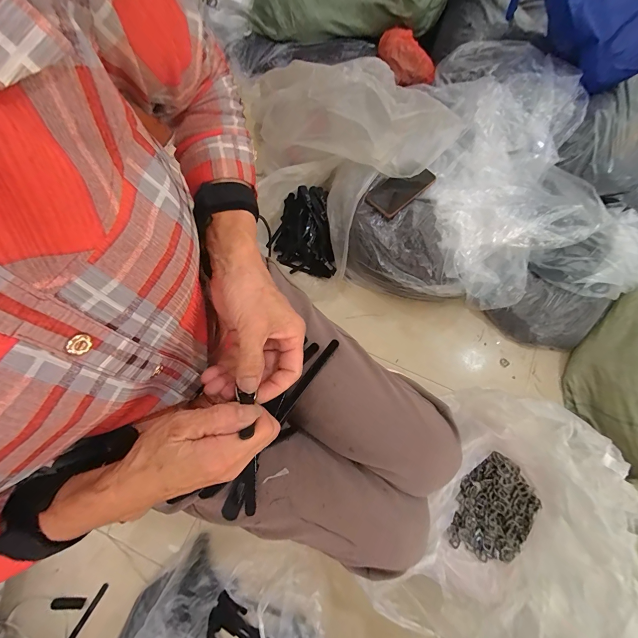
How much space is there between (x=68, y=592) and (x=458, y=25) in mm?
1849

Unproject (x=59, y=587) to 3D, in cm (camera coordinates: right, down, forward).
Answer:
(-54.5, 56.5, 65.5)

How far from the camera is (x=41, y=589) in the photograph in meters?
0.65

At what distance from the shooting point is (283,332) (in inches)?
10.37

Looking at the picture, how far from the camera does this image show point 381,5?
909 millimetres

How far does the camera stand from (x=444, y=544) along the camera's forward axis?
0.51 metres

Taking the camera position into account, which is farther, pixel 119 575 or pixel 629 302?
pixel 629 302

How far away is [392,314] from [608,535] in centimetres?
53.8

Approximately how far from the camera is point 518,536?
0.52 m

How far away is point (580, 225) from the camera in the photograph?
0.61m

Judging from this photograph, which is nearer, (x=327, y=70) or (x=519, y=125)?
(x=327, y=70)

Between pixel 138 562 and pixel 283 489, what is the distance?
604 millimetres

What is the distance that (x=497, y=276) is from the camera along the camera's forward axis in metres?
0.69

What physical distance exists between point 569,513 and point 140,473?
22.33 inches

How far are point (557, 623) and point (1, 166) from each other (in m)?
0.73

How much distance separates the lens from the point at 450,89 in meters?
0.84

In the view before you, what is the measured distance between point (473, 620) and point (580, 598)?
0.17 metres

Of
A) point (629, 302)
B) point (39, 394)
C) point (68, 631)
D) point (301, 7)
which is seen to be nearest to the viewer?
point (39, 394)

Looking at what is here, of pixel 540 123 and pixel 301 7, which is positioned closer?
pixel 540 123

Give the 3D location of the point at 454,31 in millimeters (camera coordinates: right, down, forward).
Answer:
(448, -954, 1034)

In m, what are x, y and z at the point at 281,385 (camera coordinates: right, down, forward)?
(-0.032, 0.057, 0.266)

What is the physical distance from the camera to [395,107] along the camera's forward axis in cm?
65.3

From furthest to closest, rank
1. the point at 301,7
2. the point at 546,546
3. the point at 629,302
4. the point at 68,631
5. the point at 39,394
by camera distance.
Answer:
the point at 301,7 > the point at 629,302 > the point at 68,631 > the point at 546,546 > the point at 39,394
